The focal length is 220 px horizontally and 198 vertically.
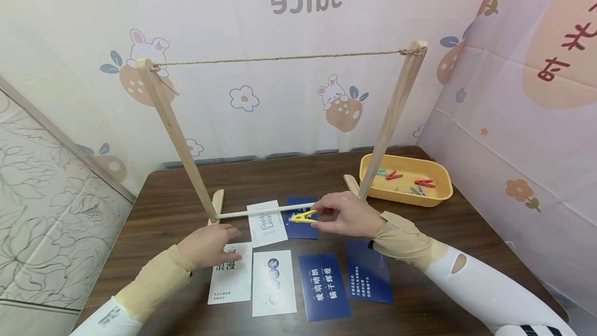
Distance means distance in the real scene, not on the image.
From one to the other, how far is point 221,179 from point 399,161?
60.0cm

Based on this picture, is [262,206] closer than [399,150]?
Yes

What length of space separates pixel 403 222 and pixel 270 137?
507 millimetres

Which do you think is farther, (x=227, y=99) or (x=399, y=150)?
(x=399, y=150)

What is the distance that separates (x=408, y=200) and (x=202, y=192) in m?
0.566

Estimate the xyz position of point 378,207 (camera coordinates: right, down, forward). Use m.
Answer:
(0.258, 0.125, 0.639)

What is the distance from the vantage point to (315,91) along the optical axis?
638mm

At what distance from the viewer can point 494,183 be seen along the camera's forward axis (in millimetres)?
534

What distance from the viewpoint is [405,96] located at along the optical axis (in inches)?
13.80

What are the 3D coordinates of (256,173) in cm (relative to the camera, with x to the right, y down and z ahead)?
(-11.8, 1.7, 75.1)

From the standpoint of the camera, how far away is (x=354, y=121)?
72.3 cm

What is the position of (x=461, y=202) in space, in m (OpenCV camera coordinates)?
(0.498, 0.108, 0.633)

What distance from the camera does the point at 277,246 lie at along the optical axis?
21.94 inches

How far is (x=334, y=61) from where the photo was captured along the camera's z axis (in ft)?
1.951

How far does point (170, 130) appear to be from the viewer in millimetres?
370

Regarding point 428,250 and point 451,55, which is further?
point 451,55

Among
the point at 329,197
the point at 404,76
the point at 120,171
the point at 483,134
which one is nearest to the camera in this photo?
the point at 404,76

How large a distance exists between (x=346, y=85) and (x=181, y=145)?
494 millimetres

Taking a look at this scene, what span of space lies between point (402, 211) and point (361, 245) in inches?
6.80

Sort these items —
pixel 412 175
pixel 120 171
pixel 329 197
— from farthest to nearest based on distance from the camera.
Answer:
pixel 412 175
pixel 120 171
pixel 329 197

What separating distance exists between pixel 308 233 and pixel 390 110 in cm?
38.3

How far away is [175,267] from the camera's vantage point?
36.8cm

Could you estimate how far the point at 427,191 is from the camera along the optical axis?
65.1cm
